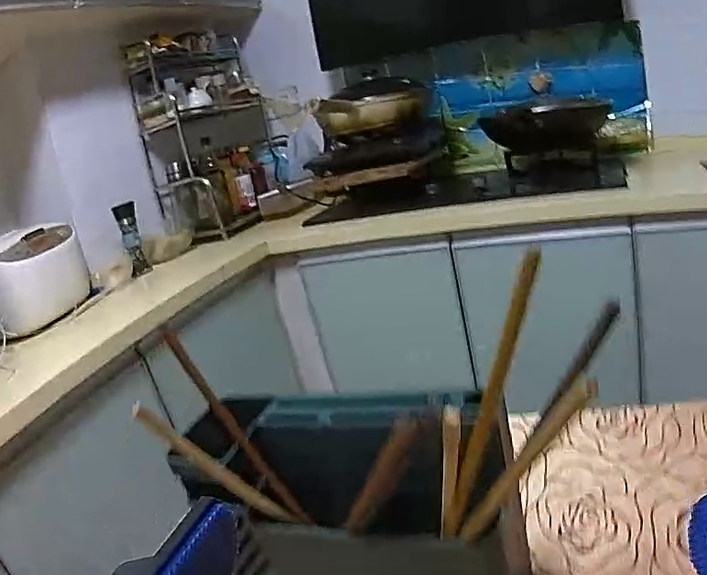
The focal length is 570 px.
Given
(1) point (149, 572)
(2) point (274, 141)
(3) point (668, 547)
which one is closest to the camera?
(1) point (149, 572)

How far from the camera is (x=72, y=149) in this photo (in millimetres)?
1257

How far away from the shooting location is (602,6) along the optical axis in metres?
1.200

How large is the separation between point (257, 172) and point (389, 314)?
67.1 centimetres

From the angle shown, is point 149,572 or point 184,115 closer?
point 149,572

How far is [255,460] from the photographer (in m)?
0.328

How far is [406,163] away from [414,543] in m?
1.058

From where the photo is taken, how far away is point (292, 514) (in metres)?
0.334

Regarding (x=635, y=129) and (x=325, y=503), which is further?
(x=635, y=129)

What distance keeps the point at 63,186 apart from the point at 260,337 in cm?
62.0

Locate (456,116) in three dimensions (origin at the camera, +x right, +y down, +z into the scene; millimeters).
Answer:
(284, -500, 1574)

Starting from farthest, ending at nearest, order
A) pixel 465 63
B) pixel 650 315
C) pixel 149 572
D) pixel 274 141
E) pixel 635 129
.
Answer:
pixel 274 141 > pixel 465 63 > pixel 635 129 > pixel 650 315 > pixel 149 572

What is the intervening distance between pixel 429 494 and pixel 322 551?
0.074 m

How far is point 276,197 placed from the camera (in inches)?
60.85

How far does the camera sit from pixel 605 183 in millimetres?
1062

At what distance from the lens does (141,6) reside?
123.3 cm

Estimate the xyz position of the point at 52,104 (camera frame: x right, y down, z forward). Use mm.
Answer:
(-754, -456, 1195)

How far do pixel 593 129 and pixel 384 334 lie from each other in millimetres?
669

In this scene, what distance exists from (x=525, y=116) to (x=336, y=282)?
0.547 meters

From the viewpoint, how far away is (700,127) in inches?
50.84

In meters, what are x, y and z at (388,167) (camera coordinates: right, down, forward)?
(0.075, -0.275, 1.274)

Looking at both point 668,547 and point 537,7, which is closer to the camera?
point 668,547

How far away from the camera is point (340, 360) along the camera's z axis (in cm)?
135.2
